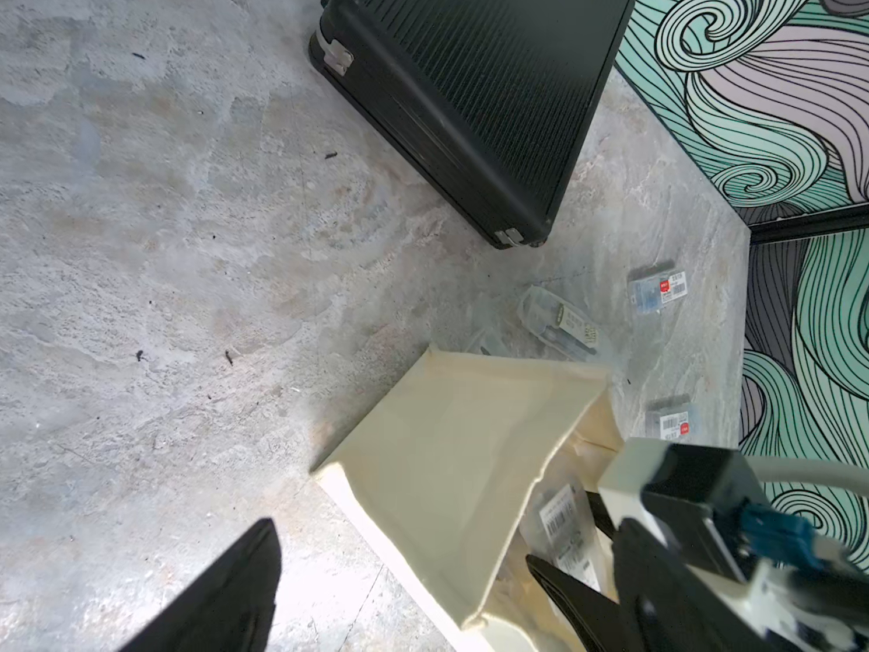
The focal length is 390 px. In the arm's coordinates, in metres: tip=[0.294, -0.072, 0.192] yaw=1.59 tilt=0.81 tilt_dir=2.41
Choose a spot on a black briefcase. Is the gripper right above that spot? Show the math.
Black briefcase: at (466, 45)
Going straight down, the gripper lands at: (272, 419)
Error right in the picture ≈ 0.106 m
Error up in the picture ≈ 0.239 m
Picture right, in the arm's axes = (cos(yaw), sin(yaw)) = (cos(1.59), sin(1.59)) = (-0.019, 1.000)
Picture up, in the arm's axes = (-sin(yaw), cos(yaw)) = (-1.000, -0.019)
Move = error right · picture right + error up · picture up = 0.106 · (-0.019, 1.000) + 0.239 · (-1.000, -0.019) = (-0.241, 0.101) m
Goal = tip + move = (0.294, -0.072) + (-0.241, 0.101) = (0.053, 0.029) m
Length of the move = √((-0.241)² + 0.101²) = 0.261 m
Lined up (within 0.02 m)? 0.261 ≥ 0.02, so no
